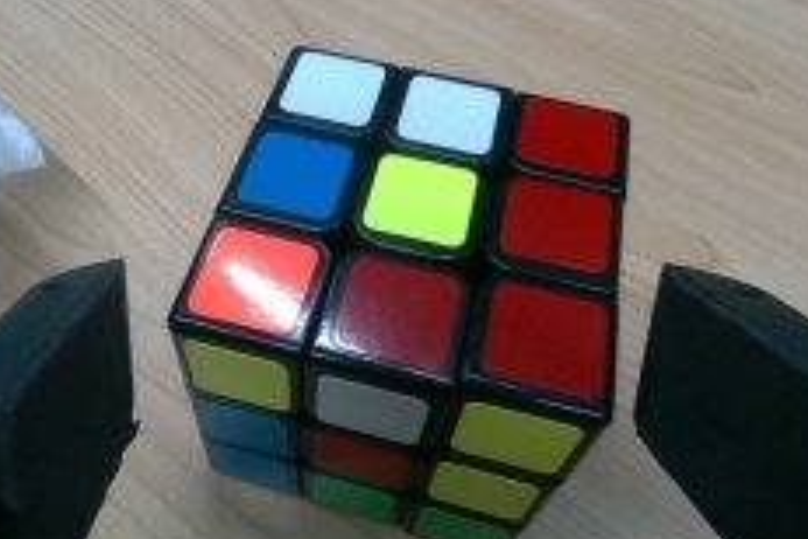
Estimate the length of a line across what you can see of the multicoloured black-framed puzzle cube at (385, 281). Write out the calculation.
Actual size ≈ 5.2 cm
Opposite edges: (211, 225), (614, 356)
Size in the image = √((614 - 211)² + (356 - 225)²) = 424 px
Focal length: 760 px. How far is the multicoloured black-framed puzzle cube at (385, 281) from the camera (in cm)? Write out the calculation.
Depth = focal length × actual size / size in the image = 760 × 5.2 / 424 = 9.3 cm
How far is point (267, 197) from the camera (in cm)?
10.0
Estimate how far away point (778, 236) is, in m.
0.177
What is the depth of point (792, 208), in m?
0.182
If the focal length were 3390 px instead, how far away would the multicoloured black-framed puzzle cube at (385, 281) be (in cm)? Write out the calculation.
Depth = focal length × actual size / size in the image = 3390 × 5.2 / 424 = 41.6 cm
